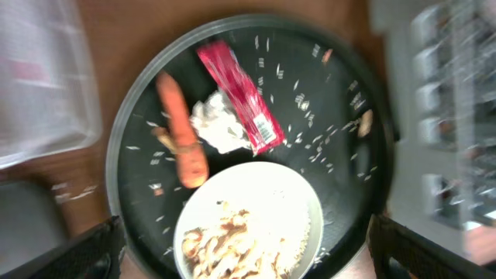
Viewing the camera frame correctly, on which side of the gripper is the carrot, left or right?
Left
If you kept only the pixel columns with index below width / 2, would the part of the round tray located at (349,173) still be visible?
No
